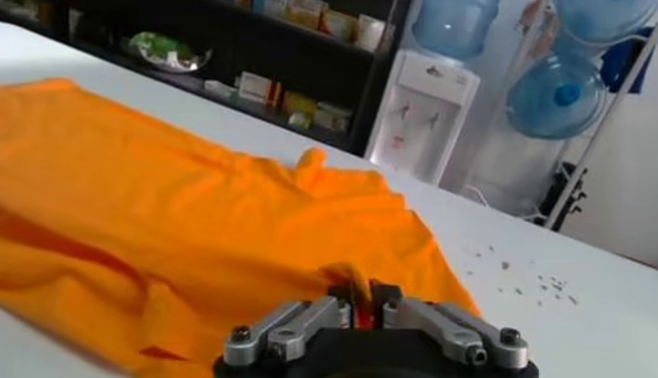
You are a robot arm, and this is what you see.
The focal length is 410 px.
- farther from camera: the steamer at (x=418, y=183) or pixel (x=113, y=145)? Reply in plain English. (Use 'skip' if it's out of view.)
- skip
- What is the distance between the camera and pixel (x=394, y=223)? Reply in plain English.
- 43.5 cm or so.
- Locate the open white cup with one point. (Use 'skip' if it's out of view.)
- skip
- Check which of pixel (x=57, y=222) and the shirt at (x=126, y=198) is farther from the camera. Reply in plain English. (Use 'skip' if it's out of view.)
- It would be the shirt at (x=126, y=198).
